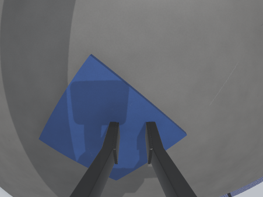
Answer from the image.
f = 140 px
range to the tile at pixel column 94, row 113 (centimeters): 11.2
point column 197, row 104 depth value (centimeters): 11.5
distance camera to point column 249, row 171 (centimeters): 19.4
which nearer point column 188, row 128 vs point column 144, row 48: point column 144, row 48
